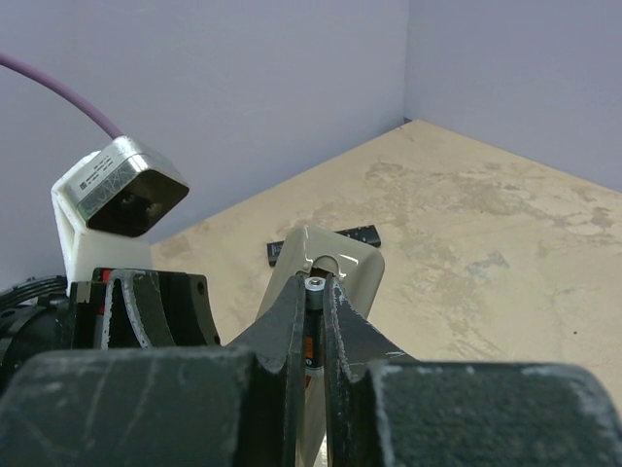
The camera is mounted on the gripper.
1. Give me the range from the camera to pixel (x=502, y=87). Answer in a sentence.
Pixel (x=502, y=87) appears at a camera distance of 24.8 in.
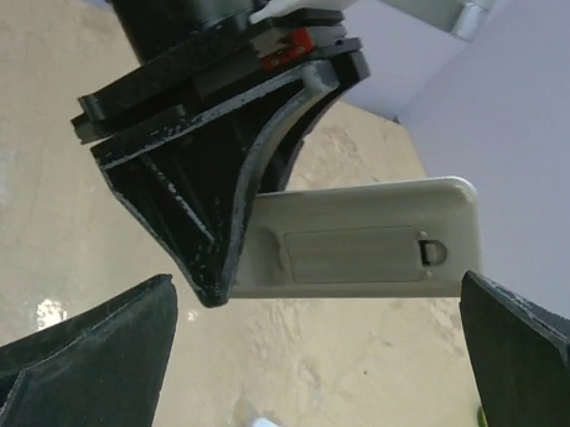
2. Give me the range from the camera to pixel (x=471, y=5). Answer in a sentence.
Pixel (x=471, y=5) appears at a camera distance of 5.1 in.
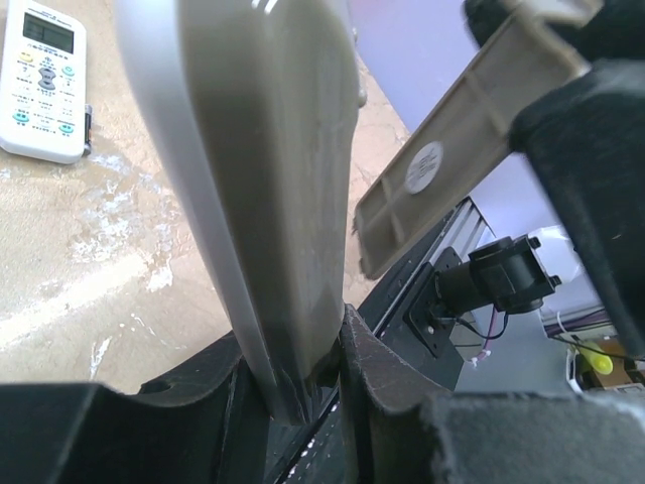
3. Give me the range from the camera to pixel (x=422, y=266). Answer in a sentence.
Pixel (x=422, y=266) appears at a camera distance of 22.2 in.
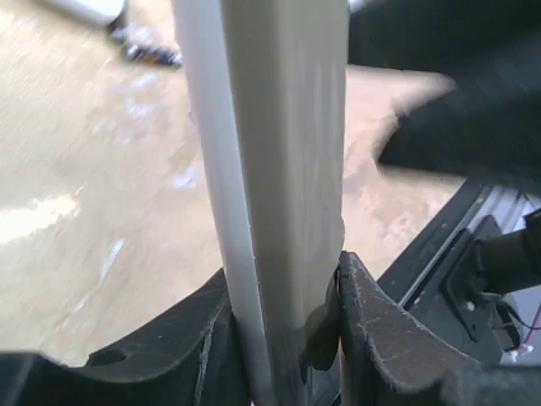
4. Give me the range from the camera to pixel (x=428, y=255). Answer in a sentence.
Pixel (x=428, y=255) appears at a camera distance of 19.5 in.
